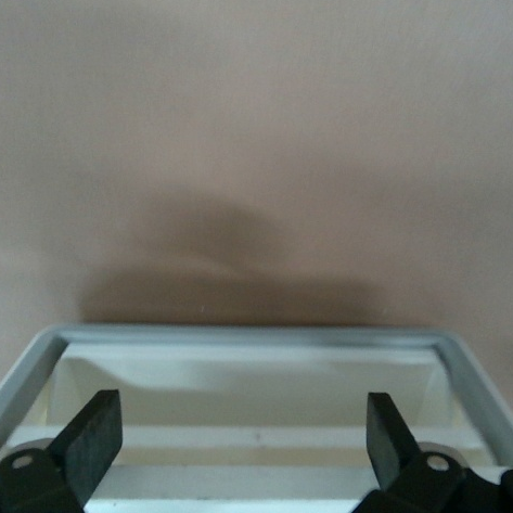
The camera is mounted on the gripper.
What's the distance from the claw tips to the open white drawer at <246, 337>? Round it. 12cm
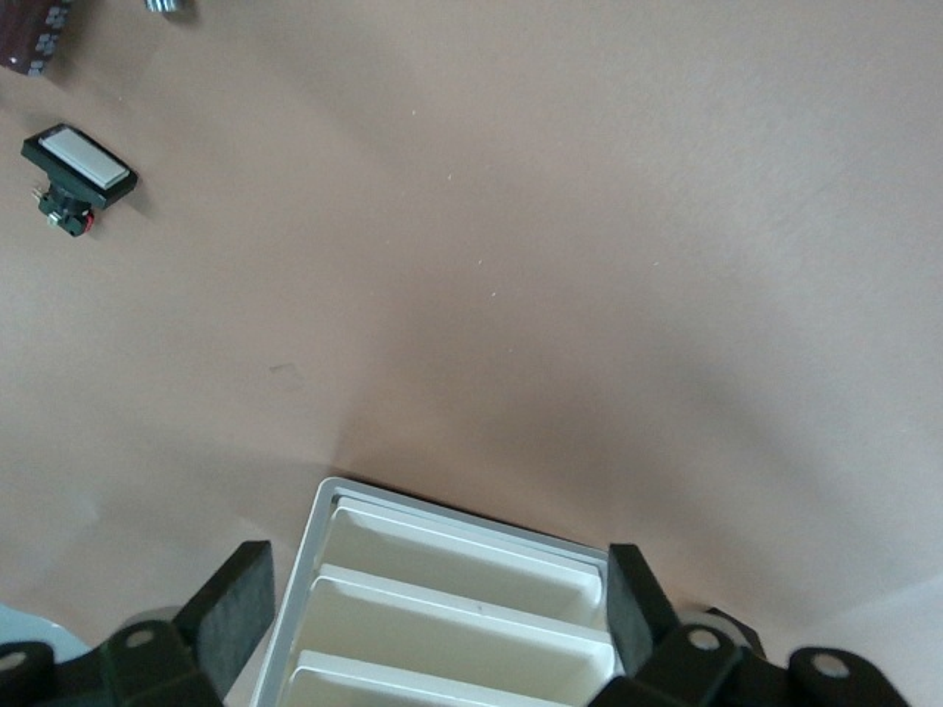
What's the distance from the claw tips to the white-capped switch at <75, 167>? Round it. 33cm
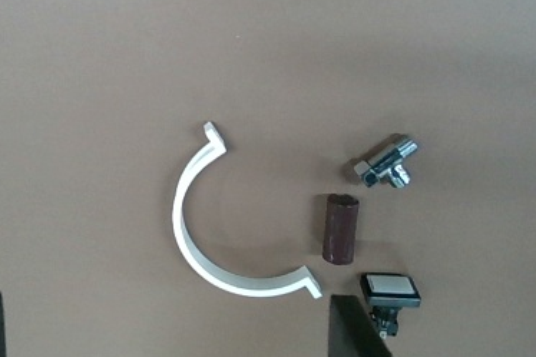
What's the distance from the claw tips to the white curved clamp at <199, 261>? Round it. 38cm
